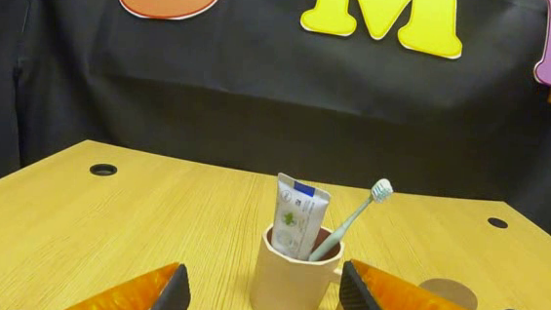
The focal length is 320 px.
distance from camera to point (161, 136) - 24.2 in
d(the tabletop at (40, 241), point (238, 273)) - 9.2 in
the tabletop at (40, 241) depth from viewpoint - 10.6 in
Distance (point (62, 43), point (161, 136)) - 13.7 in
